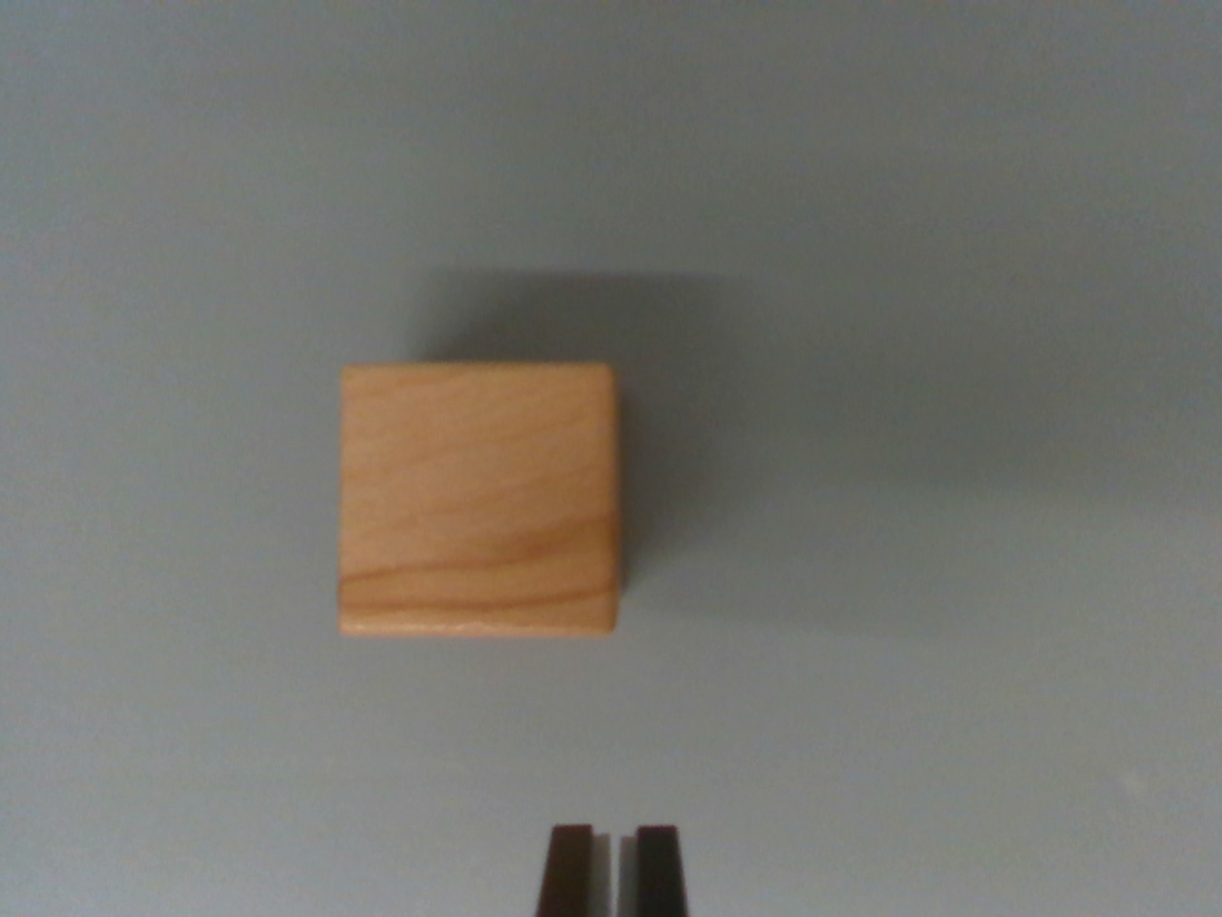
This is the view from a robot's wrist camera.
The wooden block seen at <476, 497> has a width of 1.7 inches.
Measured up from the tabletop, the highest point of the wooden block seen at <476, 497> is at 1.7 inches.
